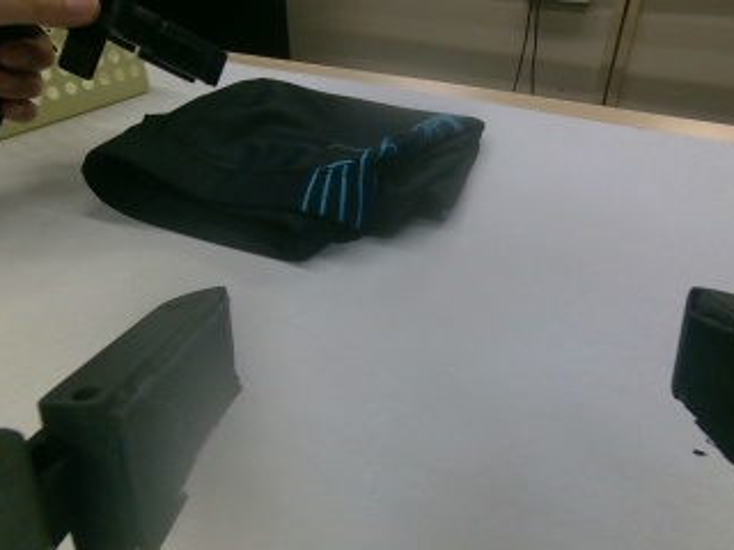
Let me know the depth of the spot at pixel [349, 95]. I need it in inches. Approx. 17.8 inches
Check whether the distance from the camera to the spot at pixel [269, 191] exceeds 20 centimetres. Yes
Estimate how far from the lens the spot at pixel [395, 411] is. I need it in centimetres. Approx. 17.7 centimetres
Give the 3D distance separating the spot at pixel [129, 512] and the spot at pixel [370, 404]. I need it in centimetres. Approx. 12.1 centimetres
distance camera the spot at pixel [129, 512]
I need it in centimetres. Approx. 6.4 centimetres
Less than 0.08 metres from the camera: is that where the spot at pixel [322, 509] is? No
